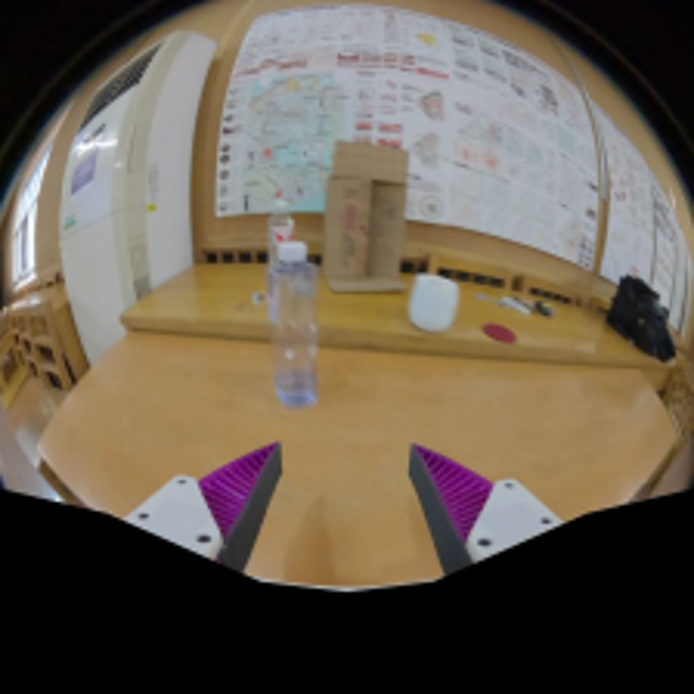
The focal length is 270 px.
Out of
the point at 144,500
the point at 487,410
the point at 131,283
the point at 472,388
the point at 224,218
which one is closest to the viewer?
the point at 144,500

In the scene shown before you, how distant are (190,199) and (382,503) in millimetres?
1077

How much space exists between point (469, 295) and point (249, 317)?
2.100 ft

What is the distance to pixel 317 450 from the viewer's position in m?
0.332

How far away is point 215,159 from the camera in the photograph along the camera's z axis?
28.67 inches

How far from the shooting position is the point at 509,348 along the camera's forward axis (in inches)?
20.91

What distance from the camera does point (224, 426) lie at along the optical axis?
0.348 m

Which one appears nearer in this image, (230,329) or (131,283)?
(230,329)

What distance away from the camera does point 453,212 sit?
2.671 feet

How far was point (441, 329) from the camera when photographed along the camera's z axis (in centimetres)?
52.4

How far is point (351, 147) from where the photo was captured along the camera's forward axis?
567 mm

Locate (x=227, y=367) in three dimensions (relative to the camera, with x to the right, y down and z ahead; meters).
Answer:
(-0.220, 0.039, 0.465)

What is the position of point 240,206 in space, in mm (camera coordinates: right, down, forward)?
(-389, -508, 834)

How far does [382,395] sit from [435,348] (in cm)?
17.6

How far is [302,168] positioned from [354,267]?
42.2 cm

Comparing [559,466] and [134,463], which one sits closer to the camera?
[134,463]

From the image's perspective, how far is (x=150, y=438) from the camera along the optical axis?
298mm

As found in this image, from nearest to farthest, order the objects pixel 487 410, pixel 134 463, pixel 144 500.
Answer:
pixel 144 500 < pixel 134 463 < pixel 487 410

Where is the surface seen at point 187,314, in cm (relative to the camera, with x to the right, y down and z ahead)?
(-36.3, -7.2, 53.6)

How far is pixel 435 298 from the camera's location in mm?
491

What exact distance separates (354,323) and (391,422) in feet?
0.750

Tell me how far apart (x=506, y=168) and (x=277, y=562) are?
3.939 feet

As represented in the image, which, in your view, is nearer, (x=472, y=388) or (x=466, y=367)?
(x=472, y=388)
